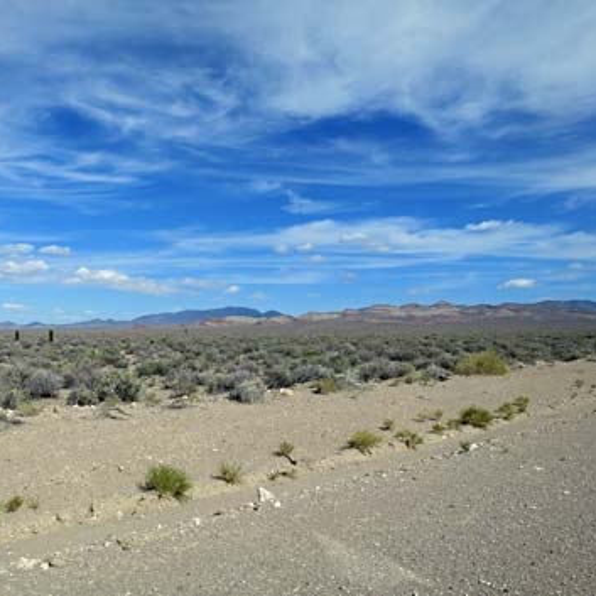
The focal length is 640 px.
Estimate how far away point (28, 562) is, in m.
7.227
